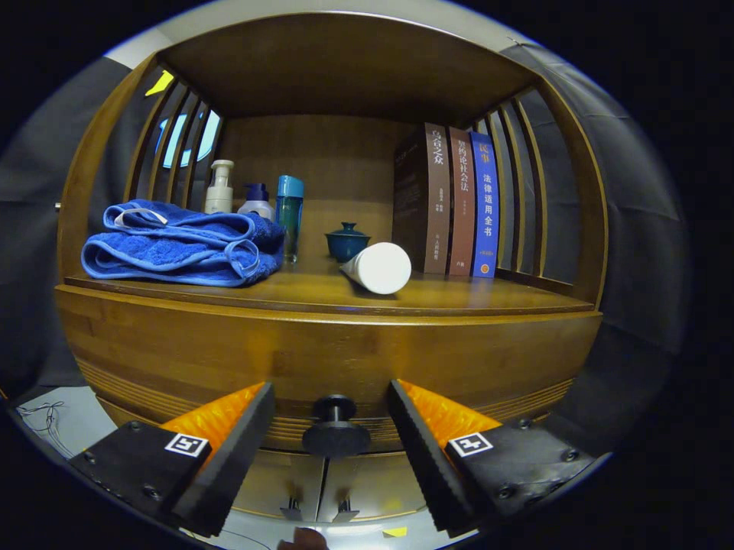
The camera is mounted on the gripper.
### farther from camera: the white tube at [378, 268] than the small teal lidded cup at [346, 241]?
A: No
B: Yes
A

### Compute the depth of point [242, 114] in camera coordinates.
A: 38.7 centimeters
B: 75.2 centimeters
A

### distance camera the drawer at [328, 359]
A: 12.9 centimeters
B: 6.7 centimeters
A

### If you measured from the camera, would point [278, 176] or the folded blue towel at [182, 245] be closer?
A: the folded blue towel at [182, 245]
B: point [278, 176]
A

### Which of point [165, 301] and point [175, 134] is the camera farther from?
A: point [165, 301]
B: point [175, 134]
B

